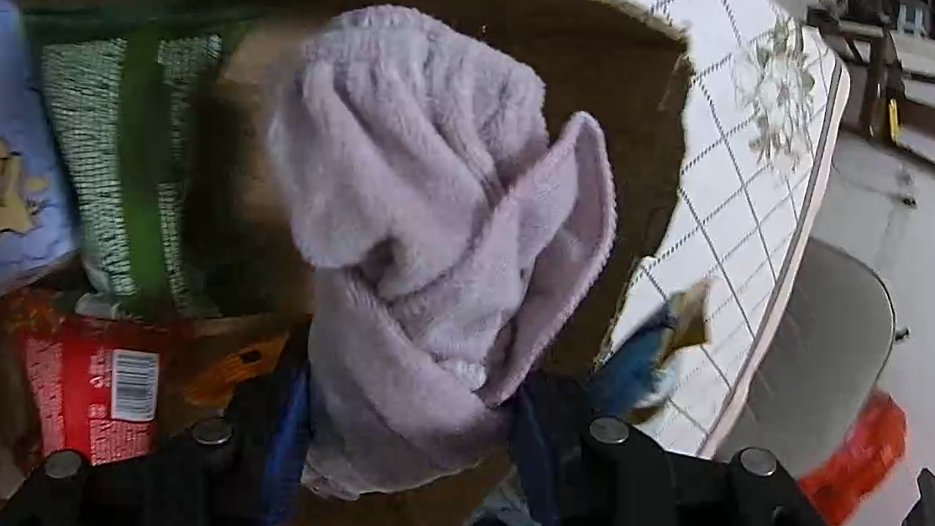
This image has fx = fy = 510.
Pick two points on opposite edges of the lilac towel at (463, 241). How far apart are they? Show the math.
Real size ≈ 5.6 cm
Edges: (306, 258), (614, 225)
Apparent size = √((614 − 306)² + (258 − 225)²) = 310 px
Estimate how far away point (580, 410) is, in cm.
8.2
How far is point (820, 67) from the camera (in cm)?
35.8
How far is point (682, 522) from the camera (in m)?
0.060
